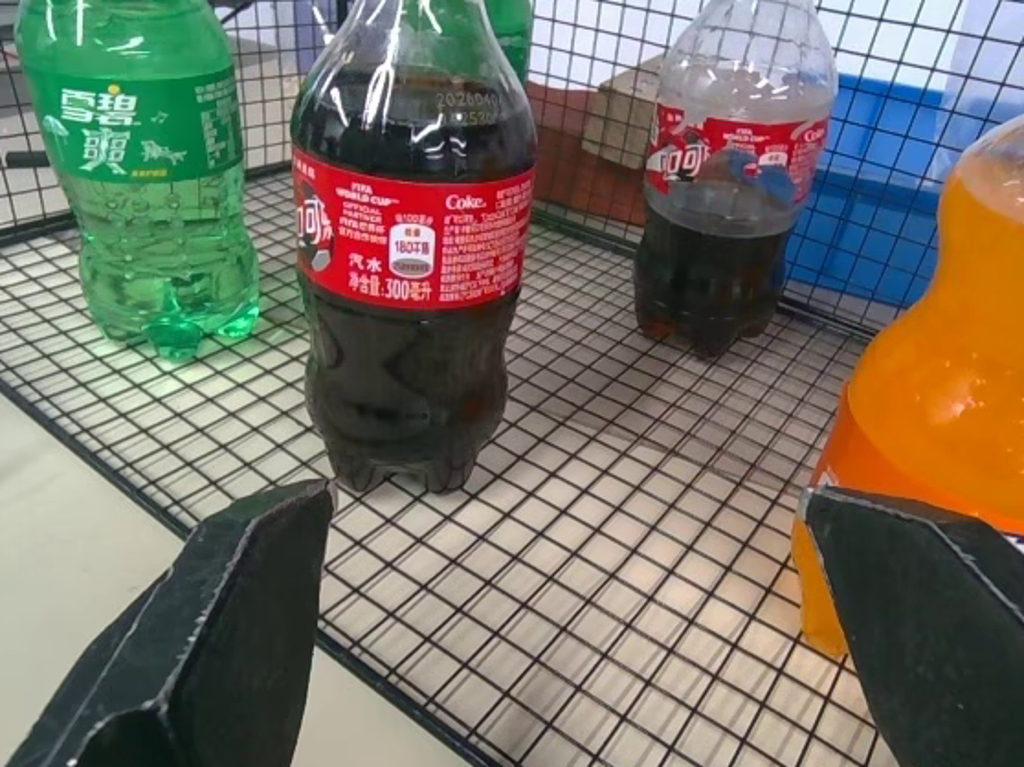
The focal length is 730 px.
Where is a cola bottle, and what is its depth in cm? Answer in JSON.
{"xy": [749, 76], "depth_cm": 24.8}
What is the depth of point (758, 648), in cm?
19.4
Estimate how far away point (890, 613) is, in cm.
8.1
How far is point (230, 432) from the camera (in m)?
0.24
